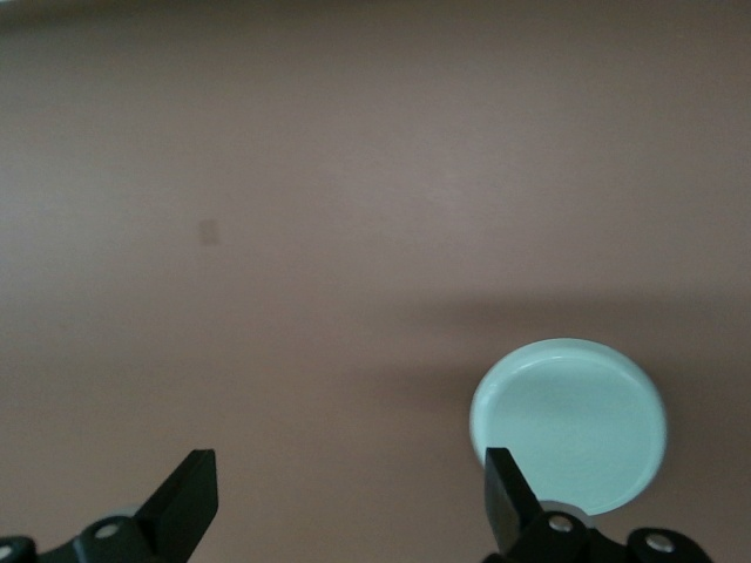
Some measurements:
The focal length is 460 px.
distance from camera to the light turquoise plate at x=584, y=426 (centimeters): 43.2
